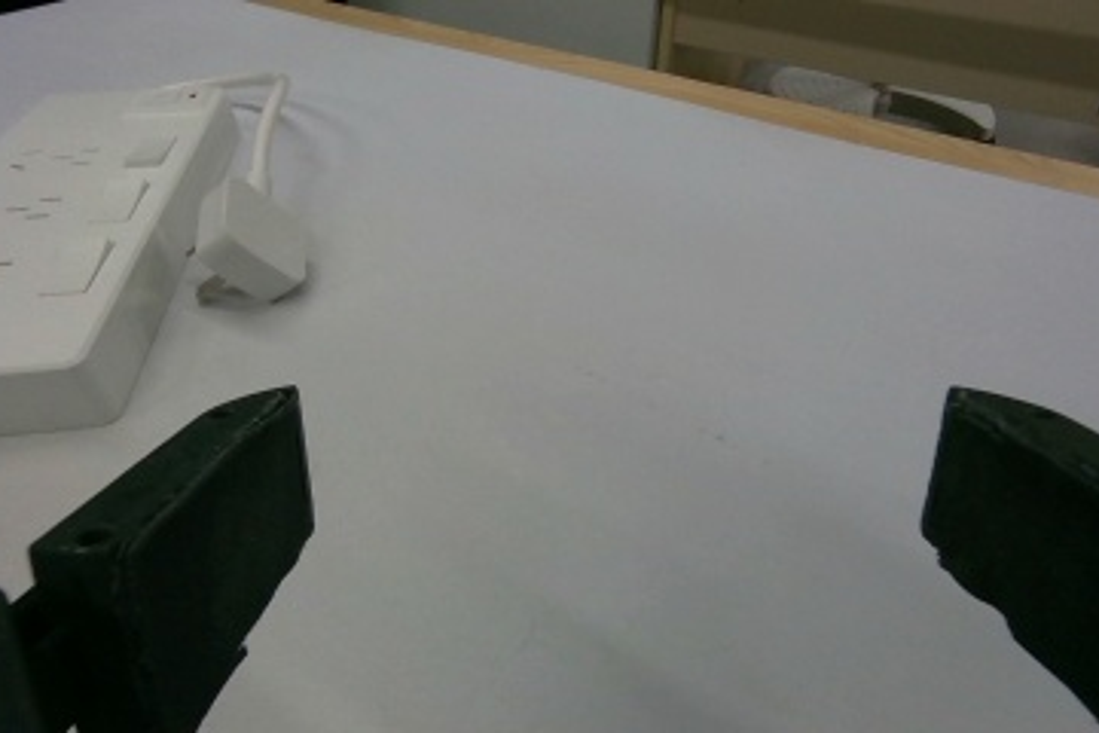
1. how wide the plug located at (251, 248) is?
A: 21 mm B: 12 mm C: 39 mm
C
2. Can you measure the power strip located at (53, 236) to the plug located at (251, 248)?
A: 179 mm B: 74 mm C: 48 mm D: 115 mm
B
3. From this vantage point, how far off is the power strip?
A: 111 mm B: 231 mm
B
